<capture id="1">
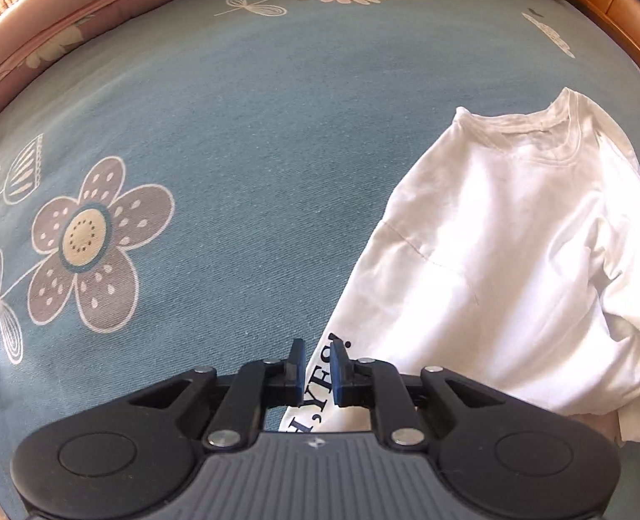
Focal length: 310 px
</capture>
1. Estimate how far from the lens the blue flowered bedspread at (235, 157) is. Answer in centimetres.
Estimated at 22.1 cm.
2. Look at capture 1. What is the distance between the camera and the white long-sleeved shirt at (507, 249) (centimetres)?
Close to 17.6 cm.
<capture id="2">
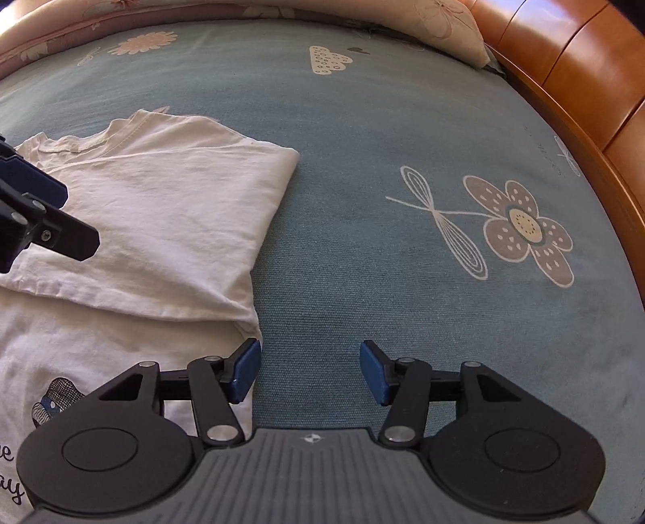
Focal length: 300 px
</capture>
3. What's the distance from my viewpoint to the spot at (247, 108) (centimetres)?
Close to 27.9 cm.
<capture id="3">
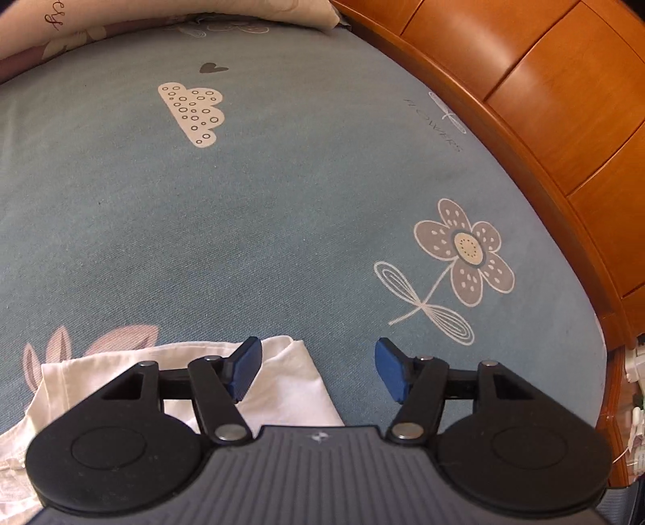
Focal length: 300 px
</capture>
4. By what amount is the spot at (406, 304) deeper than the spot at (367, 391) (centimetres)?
Around 4.7 cm deeper.
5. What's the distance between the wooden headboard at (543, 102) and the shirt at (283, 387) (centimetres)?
It comes to 64.6 cm.
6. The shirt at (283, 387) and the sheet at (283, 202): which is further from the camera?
That's the sheet.
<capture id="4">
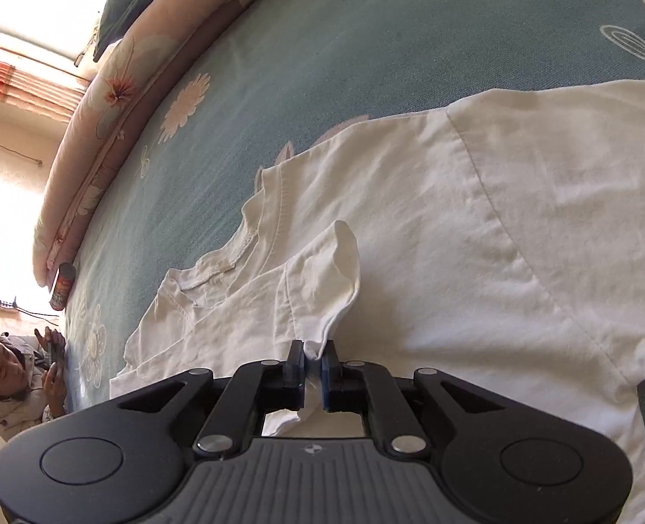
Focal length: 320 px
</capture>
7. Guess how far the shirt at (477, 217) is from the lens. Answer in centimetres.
Close to 14.4 cm.
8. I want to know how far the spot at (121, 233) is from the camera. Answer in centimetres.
About 51.8 cm from the camera.
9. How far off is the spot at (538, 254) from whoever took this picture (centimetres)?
Its depth is about 12.1 cm.
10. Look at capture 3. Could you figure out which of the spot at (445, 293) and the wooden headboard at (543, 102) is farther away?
the wooden headboard at (543, 102)
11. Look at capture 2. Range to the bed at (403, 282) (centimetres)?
Somewhere near 20.3 cm.
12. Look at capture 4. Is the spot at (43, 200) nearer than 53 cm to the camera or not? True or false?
false
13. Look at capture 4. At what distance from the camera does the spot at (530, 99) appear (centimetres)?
That's 13.7 cm.
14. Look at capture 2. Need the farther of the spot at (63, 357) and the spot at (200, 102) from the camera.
The spot at (200, 102) lies farther out.
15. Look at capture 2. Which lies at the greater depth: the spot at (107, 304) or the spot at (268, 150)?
The spot at (268, 150) is more distant.
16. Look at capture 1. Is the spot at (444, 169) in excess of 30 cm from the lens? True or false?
false
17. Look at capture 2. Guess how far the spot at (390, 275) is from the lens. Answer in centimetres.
Somewhere near 20.4 cm.
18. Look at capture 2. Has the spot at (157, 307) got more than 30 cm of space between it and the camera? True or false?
false
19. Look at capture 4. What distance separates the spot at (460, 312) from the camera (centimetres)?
It's roughly 13.6 cm from the lens.
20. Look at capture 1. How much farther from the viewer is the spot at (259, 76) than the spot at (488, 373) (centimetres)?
Close to 10.2 cm.
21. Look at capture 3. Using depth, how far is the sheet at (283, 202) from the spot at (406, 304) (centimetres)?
Close to 13.8 cm.
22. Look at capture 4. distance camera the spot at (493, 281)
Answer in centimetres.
It's roughly 13.1 cm from the lens.
